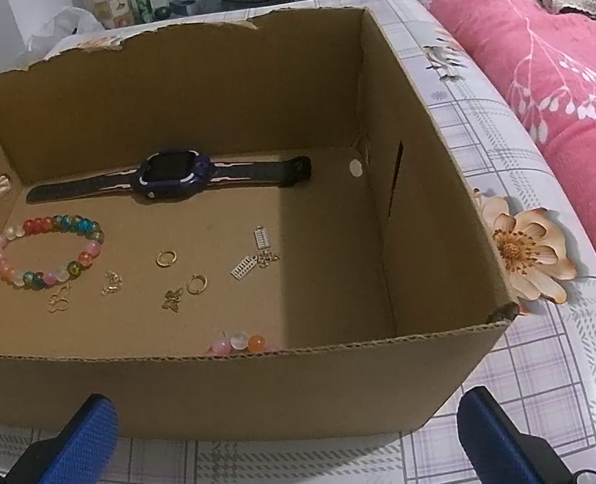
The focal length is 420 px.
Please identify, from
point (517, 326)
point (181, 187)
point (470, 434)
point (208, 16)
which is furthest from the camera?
point (208, 16)

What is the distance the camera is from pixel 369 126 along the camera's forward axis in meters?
0.258

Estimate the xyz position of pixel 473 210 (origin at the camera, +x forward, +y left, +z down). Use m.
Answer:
(0.117, -0.051, -0.010)

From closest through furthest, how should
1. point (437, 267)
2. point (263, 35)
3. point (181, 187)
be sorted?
point (437, 267), point (263, 35), point (181, 187)

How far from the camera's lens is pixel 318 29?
24.3 centimetres

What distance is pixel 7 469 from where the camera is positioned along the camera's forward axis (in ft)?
0.548

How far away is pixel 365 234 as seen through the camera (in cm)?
25.9

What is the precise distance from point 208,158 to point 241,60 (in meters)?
0.075

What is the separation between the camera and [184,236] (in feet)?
0.866

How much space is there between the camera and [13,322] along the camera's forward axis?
0.227 metres

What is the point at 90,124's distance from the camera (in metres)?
0.279

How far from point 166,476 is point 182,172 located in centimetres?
19.4

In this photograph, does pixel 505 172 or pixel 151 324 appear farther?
pixel 505 172

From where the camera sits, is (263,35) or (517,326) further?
(263,35)

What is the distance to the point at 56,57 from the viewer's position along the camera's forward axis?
0.236 m

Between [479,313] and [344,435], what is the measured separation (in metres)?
0.099

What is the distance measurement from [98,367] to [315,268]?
0.521ft

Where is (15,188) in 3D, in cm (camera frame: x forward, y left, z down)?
(30.2, 23.9, -5.1)

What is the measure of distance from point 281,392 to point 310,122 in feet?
0.720

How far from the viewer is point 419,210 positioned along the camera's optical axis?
0.169 m

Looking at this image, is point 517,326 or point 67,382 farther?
point 517,326

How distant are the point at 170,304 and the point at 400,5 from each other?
500 millimetres

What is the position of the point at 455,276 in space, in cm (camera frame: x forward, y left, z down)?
(13.2, -5.2, 1.1)
